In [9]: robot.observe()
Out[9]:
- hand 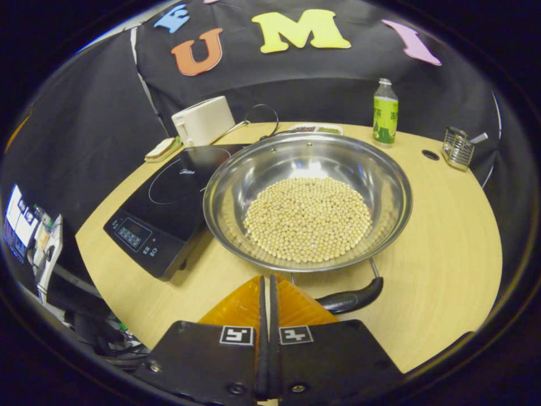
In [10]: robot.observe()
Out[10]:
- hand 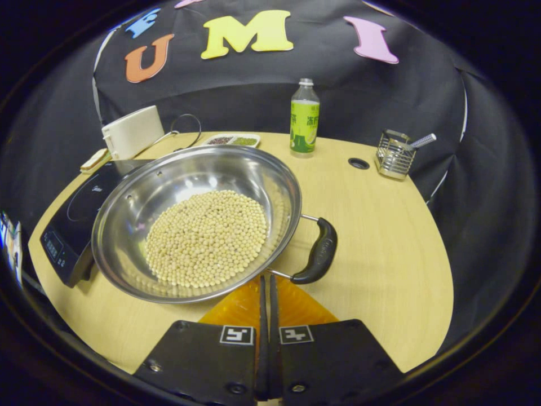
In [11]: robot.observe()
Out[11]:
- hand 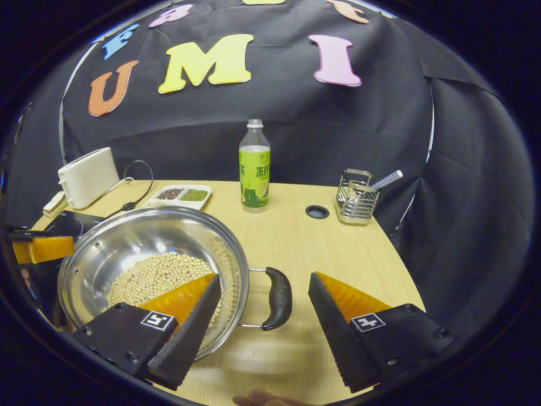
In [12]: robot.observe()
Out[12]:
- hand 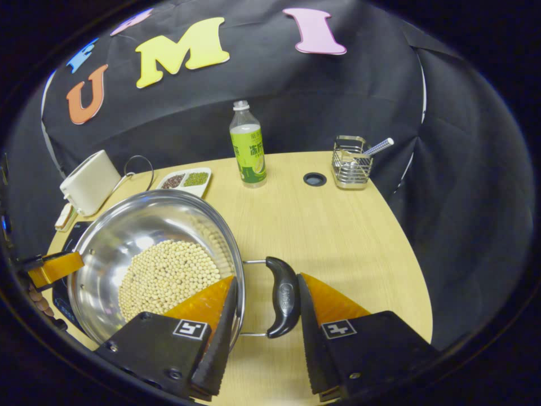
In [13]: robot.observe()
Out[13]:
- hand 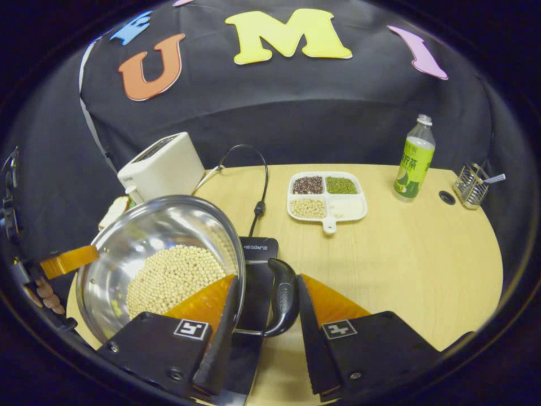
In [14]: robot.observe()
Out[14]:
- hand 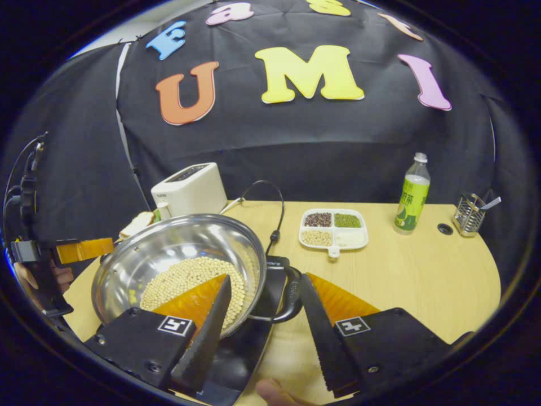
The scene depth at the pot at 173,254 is 27.8 cm.
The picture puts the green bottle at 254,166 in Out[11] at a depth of 33.6 cm.
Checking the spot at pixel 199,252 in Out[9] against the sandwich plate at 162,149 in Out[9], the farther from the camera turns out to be the sandwich plate at 162,149 in Out[9].
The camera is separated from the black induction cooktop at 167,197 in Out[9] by 28.6 cm.
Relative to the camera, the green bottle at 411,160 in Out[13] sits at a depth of 26.0 cm.
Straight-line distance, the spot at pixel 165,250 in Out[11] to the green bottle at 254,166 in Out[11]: 23.3 cm.
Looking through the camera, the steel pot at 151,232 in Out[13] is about 23.1 cm away.
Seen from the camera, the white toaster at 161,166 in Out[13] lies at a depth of 31.2 cm.
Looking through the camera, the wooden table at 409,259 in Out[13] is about 22.3 cm away.
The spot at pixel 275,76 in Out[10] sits 49.2 cm from the camera.
